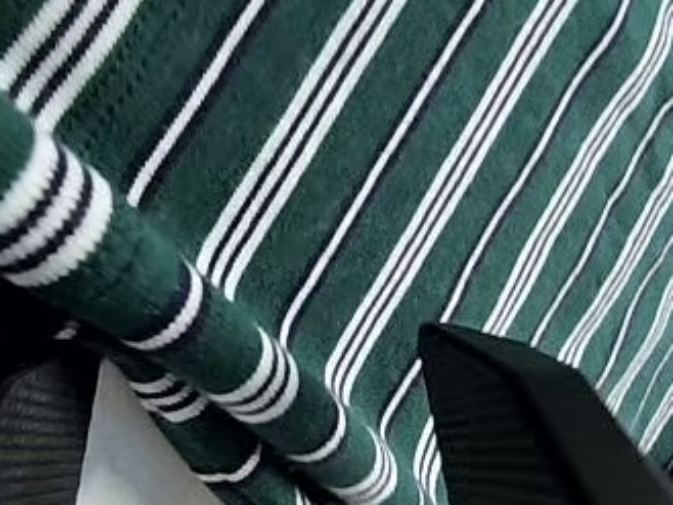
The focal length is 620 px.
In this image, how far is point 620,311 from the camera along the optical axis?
21.1 centimetres

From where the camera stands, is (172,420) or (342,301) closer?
(172,420)

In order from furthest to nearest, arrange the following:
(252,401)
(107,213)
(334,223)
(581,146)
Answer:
(581,146) → (334,223) → (252,401) → (107,213)

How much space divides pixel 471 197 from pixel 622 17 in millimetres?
68

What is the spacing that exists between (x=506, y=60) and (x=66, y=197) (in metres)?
0.111

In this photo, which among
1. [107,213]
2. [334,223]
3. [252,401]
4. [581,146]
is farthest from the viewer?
[581,146]

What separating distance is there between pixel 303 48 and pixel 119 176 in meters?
0.041

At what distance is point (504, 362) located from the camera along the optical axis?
0.077 m

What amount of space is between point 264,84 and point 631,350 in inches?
6.75

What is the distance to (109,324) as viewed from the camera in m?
0.077

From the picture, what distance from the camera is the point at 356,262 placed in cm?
13.1

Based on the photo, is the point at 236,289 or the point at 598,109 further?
the point at 598,109

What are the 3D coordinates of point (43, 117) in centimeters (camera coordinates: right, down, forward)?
(-4.1, -1.9, 8.4)

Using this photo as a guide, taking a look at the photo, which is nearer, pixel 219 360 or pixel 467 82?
pixel 219 360

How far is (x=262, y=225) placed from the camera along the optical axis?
11.5cm

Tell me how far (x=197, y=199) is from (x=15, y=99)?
33 millimetres

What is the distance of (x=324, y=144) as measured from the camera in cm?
12.1

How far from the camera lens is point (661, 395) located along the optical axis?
25.2 cm

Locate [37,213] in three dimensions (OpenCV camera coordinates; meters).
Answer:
(-0.034, -0.005, 0.069)

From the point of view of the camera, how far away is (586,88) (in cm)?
17.2

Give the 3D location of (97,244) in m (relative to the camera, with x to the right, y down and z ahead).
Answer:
(-0.029, -0.001, 0.072)

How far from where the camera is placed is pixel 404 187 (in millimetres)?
136

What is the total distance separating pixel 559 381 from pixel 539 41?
0.106m
